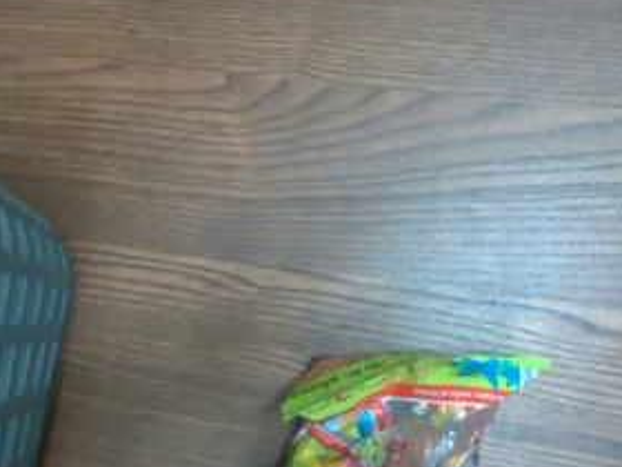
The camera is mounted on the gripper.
What depth does the camera see the surface at x=249, y=316 at?
451 mm
Give the depth of the surface at x=572, y=230 relative to the camera.
447 mm
Could you estimate how far the surface at x=400, y=185 is from the camera?
456 mm
